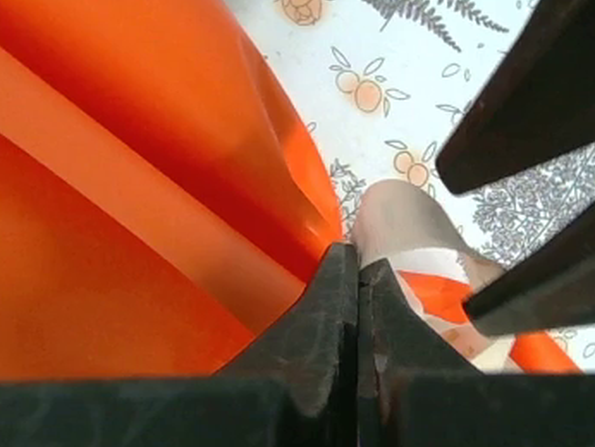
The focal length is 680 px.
I'm wondering how far the surface at column 177, row 83 is from the surface at column 0, row 312. (in millimetres)
Roughly 63 millimetres
What's the camera's distance to the surface at column 0, row 312, in millimetres?
Roughly 140 millimetres
I want to know how far the surface at column 117, row 310 is from the surface at column 337, row 236. (in millimetres)
Roughly 75 millimetres
Taking 290 millimetres as the threshold, is the surface at column 227, row 275 beyond it from the camera? (Y/N)
N
